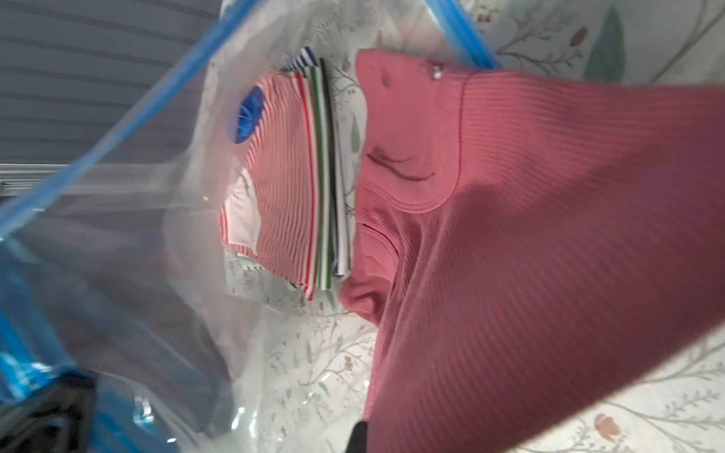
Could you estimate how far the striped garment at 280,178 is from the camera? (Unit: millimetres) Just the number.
393

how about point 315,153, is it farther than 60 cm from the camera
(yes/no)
no

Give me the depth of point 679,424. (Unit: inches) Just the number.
5.5

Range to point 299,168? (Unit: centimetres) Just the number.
35.7

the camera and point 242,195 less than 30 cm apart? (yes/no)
no

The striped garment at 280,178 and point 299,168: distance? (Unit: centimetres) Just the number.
4.5

